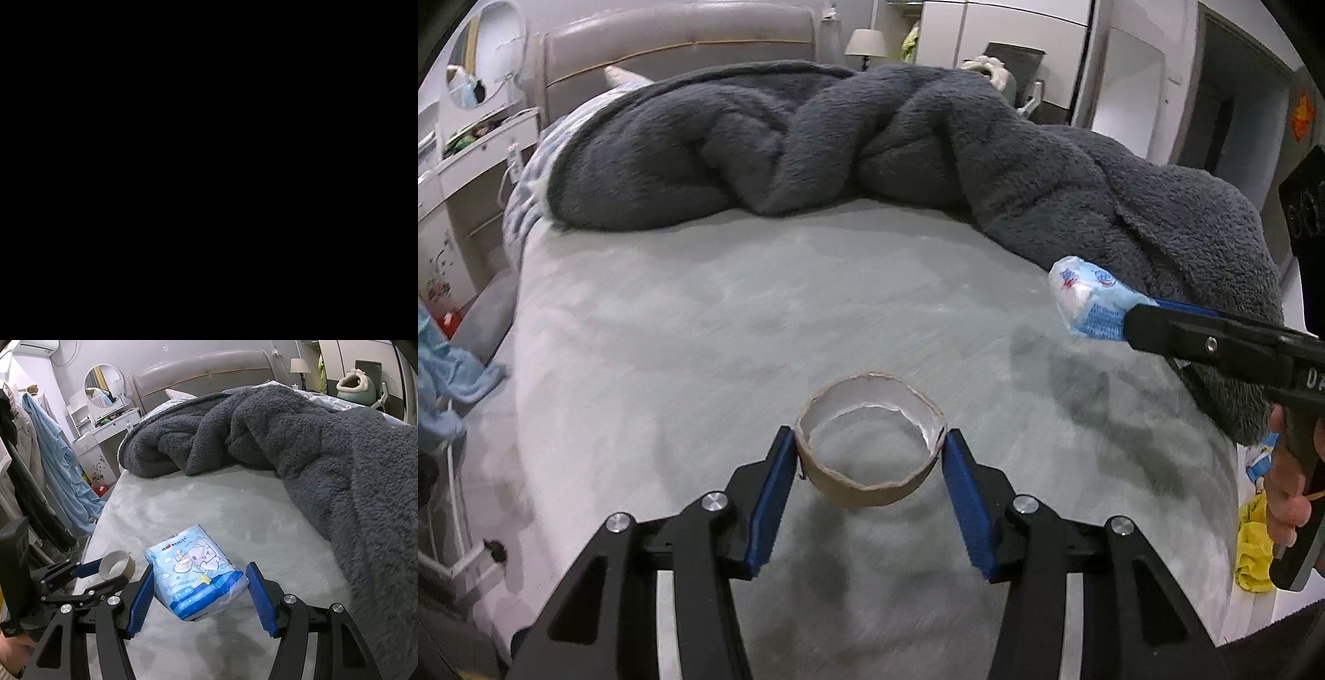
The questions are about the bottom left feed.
The light blue tissue packet @ (196, 572) or the spot at (106, 441), which one's closer?

The light blue tissue packet @ (196, 572).

Estimate the camera's range to the beige headboard @ (202, 376). Roughly is fine.

Approximately 133 cm.

what is distance between the white dresser @ (108, 430) and the light blue tissue packet @ (196, 572)
Roughly is fine.

Approximately 170 cm.

How far from the camera would you say the white dresser @ (108, 430) is? Roughly is fine.

Approximately 130 cm.

Let me know the depth of the spot at (156, 441). Roughly is fine.

Approximately 37 cm.

